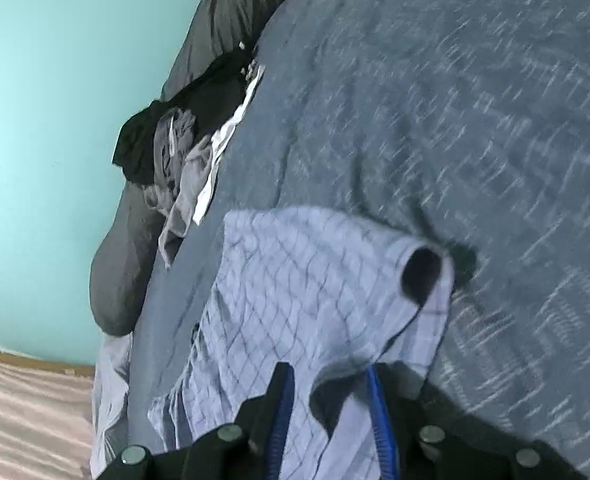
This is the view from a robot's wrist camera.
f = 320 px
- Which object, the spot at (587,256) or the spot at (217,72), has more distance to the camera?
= spot at (217,72)
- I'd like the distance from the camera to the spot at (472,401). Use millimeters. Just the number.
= 78
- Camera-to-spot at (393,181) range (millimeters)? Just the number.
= 153
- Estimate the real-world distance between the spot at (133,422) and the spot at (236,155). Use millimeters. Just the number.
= 894
